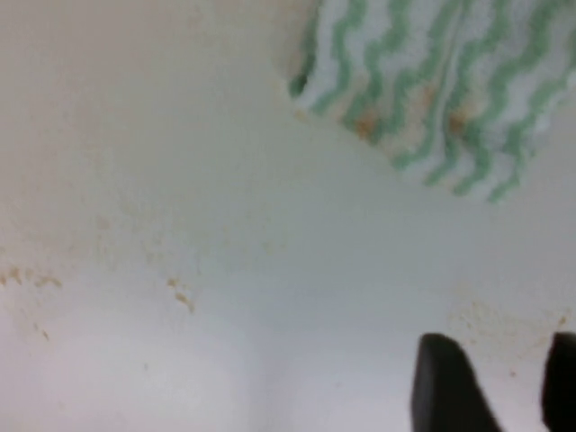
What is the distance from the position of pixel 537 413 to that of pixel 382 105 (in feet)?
0.59

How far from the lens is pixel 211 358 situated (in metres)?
0.26

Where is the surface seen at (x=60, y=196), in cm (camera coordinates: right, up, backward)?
(-9.2, 1.1, -22.8)

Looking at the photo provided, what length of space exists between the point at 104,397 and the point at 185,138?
0.14m

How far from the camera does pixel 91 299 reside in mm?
247

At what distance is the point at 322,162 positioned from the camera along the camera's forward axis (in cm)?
22.4

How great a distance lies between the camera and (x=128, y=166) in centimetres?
22.6

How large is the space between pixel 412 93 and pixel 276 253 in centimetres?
8.9

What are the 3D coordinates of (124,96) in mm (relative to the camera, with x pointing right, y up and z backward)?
(-61, 49, -215)

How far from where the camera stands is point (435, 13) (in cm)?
21.2

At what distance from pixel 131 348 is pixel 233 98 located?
12.7 cm

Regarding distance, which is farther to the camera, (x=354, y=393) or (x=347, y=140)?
(x=354, y=393)

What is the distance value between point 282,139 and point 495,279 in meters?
0.12

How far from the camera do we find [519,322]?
261mm

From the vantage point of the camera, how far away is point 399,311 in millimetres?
257

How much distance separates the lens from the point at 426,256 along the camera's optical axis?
0.25 metres

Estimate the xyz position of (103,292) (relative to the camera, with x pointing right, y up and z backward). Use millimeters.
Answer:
(-79, -31, -246)

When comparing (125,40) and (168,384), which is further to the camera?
(168,384)

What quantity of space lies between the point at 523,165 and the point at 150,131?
15.7 cm

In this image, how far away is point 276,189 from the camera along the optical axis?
229 mm
